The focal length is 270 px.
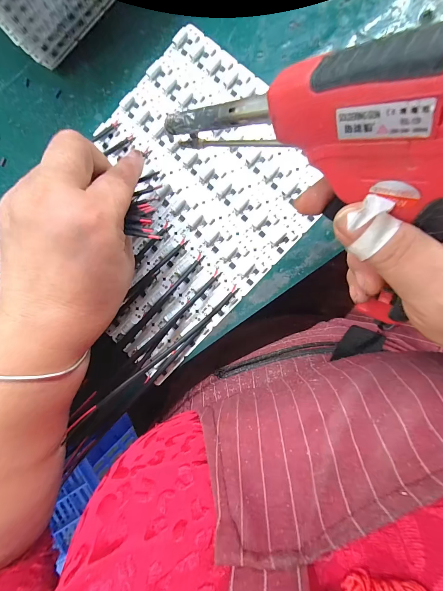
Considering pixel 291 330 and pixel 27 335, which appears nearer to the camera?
pixel 27 335

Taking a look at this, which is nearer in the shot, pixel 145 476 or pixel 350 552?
pixel 350 552

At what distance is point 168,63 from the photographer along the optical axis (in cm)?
23.5

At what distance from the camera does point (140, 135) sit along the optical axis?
0.779 ft

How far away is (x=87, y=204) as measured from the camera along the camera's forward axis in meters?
0.148

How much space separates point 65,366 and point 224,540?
5.21 inches

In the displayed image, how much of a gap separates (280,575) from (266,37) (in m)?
0.346

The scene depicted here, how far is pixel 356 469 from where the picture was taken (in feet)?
0.395

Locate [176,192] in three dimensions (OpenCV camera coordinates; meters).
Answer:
(-0.039, -0.088, 0.229)

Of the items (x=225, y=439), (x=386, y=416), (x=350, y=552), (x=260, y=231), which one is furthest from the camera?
(x=260, y=231)

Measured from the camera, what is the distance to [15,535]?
0.178 metres

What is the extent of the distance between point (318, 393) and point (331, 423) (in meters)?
0.026

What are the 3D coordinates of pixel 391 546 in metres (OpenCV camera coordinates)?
(0.066, 0.098, 0.104)

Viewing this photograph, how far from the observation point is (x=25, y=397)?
163mm

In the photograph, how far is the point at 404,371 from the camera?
15.7 centimetres

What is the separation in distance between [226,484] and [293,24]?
33.4 cm

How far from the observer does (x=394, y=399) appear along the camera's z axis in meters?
0.141

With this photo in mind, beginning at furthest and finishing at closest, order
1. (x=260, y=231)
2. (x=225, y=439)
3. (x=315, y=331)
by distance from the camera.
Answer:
1. (x=315, y=331)
2. (x=260, y=231)
3. (x=225, y=439)

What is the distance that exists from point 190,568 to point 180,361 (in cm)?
12.9

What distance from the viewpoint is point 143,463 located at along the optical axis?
0.527 feet

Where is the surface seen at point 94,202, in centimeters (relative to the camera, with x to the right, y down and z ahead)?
(-7.2, -5.3, 15.1)

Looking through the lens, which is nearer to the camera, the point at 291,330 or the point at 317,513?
the point at 317,513

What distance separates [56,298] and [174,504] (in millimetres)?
130
